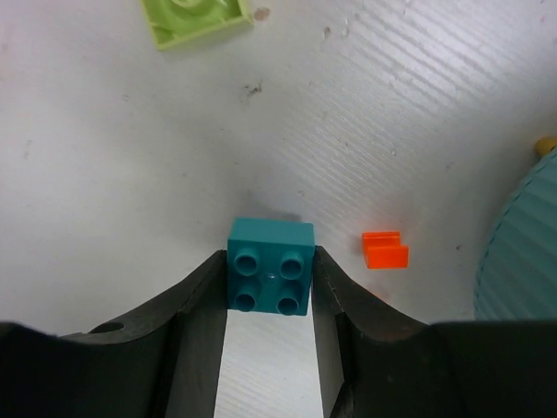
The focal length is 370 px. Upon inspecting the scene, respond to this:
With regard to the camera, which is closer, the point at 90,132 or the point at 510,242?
the point at 510,242

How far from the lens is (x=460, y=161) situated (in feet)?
0.469

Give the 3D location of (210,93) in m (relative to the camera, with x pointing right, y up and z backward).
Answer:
(-0.027, 0.045, -0.142)

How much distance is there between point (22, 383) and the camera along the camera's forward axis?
1.45 inches

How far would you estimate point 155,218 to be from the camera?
6.33 inches

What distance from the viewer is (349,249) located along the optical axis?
0.521 feet

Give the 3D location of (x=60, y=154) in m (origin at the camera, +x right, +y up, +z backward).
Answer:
(-0.093, 0.023, -0.154)

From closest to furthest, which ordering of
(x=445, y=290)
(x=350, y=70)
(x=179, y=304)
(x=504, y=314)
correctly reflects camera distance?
1. (x=179, y=304)
2. (x=504, y=314)
3. (x=350, y=70)
4. (x=445, y=290)

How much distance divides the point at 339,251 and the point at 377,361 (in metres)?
0.114

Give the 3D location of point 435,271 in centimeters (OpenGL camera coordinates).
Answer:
(6.9, -2.7, -15.9)

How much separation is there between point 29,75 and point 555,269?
0.193 metres

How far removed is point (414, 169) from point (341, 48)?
2.17 inches

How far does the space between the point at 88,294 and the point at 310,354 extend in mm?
112

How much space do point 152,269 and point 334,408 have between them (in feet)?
0.383

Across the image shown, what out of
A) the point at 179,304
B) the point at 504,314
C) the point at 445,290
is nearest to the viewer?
the point at 179,304

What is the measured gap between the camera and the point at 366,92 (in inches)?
5.41

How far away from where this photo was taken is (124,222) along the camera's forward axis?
162 millimetres

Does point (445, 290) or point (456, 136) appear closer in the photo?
point (456, 136)

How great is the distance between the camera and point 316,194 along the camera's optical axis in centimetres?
15.2

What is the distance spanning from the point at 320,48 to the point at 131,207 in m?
0.103

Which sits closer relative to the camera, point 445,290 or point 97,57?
point 97,57

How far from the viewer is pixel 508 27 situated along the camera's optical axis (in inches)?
4.99

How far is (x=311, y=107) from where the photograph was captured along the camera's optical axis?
0.461 feet
